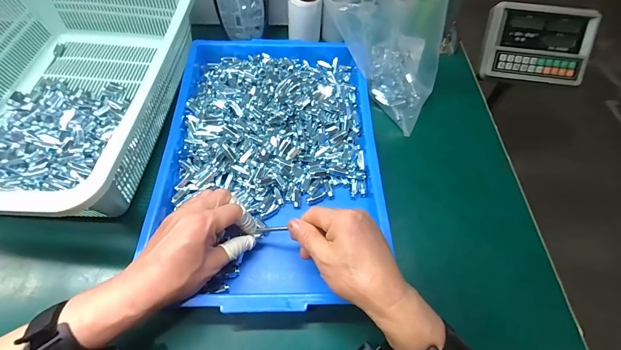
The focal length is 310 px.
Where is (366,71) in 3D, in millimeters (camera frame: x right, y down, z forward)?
(91, -168, 506)

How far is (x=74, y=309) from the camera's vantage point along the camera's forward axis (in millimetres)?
271

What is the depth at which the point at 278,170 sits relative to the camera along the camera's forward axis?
1.412 feet

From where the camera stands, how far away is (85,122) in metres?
0.44

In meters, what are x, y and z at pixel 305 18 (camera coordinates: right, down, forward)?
(-0.009, -0.277, 0.551)

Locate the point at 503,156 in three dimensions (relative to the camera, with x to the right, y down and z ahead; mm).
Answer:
(298, -29, 480)

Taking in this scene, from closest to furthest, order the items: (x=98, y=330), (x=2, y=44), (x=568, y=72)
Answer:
1. (x=98, y=330)
2. (x=2, y=44)
3. (x=568, y=72)

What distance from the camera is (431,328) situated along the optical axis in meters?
0.27

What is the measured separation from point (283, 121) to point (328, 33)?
9.68 inches

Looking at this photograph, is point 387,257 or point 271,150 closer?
point 387,257

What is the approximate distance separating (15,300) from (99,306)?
183 mm

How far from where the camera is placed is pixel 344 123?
0.47 m

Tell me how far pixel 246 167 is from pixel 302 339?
8.86 inches

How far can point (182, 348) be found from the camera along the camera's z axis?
13.52 inches

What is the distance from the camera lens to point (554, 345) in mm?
360

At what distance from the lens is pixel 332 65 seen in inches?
21.45

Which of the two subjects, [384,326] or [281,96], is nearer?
[384,326]

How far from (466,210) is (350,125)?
220 millimetres

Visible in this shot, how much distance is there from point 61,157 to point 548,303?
65.1 cm

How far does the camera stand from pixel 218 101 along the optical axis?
0.46 metres

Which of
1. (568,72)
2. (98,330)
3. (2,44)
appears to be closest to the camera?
(98,330)

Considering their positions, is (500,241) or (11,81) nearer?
(500,241)

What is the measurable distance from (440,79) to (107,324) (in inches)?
22.86
